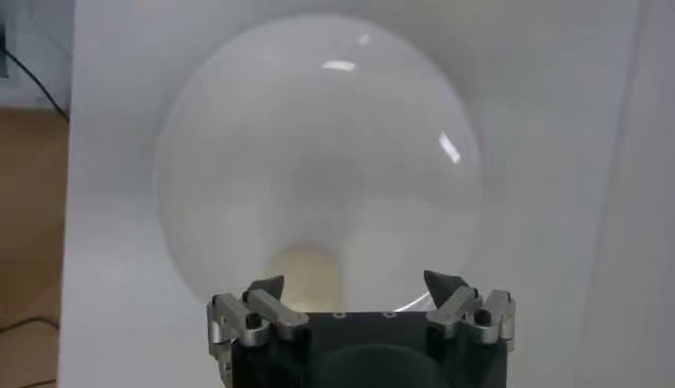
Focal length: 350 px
If I'm looking through this camera, how far away is the surface at (564, 204)?
41.6 cm
Please identify which of the surface at (404, 292) and the surface at (148, 16) is nearest the camera.
The surface at (148, 16)
I need to know: is the surface at (640, 17) nearer the camera than the baozi @ (304, 276) is? Yes or no?
No
